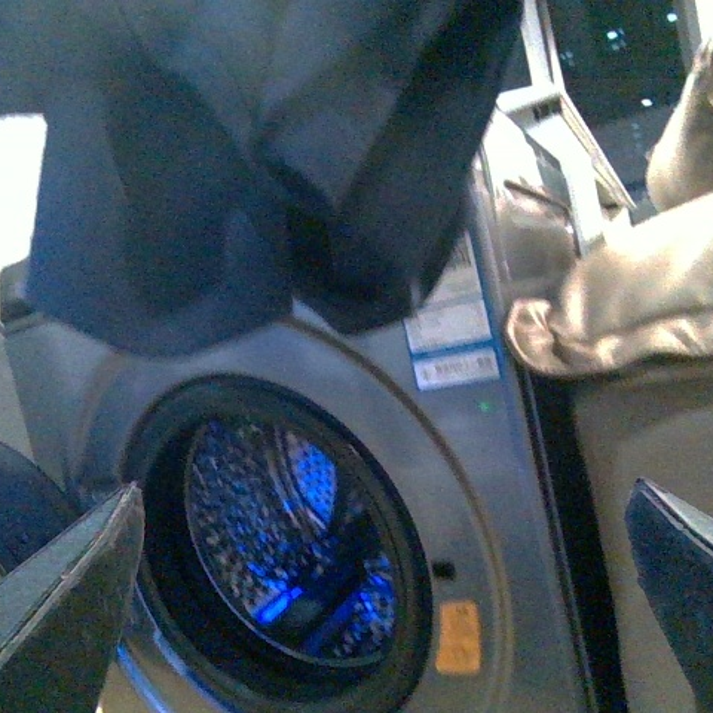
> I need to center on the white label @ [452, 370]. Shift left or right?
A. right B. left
A
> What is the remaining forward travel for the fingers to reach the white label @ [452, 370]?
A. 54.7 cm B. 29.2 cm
B
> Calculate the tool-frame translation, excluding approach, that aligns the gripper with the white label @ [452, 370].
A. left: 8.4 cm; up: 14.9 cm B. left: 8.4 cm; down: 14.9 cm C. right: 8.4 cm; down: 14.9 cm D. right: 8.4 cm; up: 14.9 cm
C
